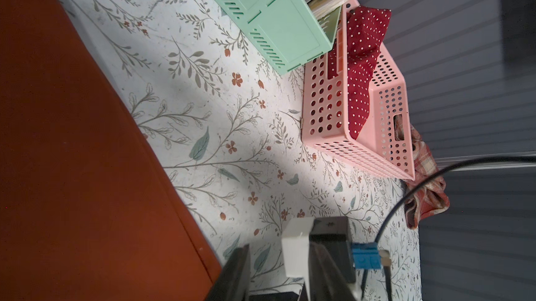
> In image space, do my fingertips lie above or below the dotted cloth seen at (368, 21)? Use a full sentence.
In the photo, the fingertips are below the dotted cloth seen at (368, 21).
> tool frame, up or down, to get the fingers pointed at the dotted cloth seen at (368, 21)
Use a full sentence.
To aim directly at the dotted cloth seen at (368, 21), the end effector must shift, in its own frame, up.
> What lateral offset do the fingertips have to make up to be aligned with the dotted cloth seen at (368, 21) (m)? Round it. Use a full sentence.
The horizontal offset in the image from the tool tip to the dotted cloth seen at (368, 21) is 0.16 metres right.
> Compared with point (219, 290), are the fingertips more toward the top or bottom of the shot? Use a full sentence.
The fingertips are nearer the top of the shot than point (219, 290).
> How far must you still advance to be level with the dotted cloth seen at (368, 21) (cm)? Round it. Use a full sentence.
Ignoring sideways offset, the dotted cloth seen at (368, 21) is ahead of the fingertips along the approach axis by 35 centimetres.
